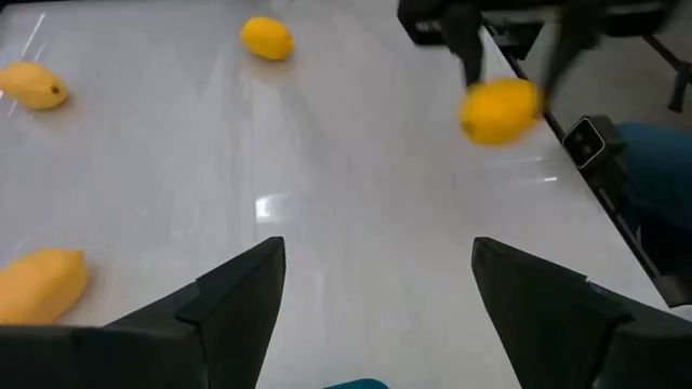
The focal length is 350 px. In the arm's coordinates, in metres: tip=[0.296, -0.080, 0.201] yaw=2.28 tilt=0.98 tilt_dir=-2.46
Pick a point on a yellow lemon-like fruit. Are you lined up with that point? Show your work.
Yellow lemon-like fruit: at (265, 34)
Spot straight below the gripper: (352, 375)
Error right in the picture ~ -0.112 m
Error up in the picture ~ 0.385 m
Picture right, in the arm's axes = (cos(yaw), sin(yaw)) = (cos(2.28), sin(2.28)) = (-0.651, 0.759)
Picture up, in the arm's axes = (-sin(yaw), cos(yaw)) = (-0.759, -0.651)
Move = error right * picture right + error up * picture up = -0.112 * (-0.651, 0.759) + 0.385 * (-0.759, -0.651) = (-0.219, -0.336) m
Goal = tip + move = (0.296, -0.080) + (-0.219, -0.336) = (0.077, -0.416) m
Length of the move = sqrt((-0.219)**2 + (-0.336)**2) = 0.401 m
Lined up (within 0.02 m)? 0.401 >= 0.02, so no
